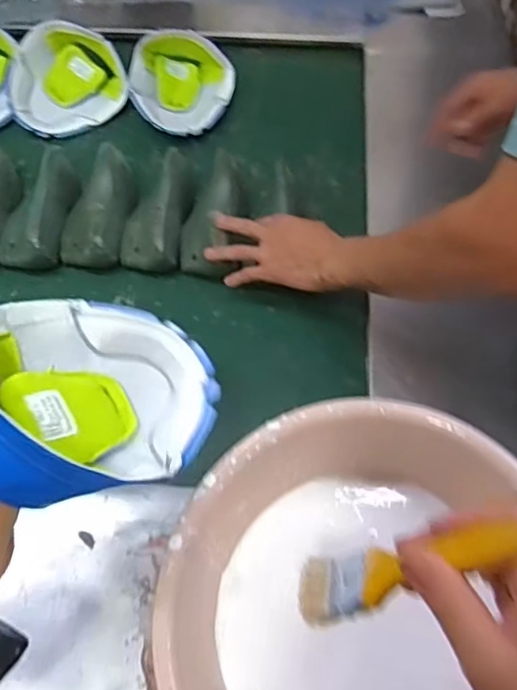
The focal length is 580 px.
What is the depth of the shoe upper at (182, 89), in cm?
87.9
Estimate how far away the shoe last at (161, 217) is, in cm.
76.9
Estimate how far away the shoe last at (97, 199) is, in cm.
77.6
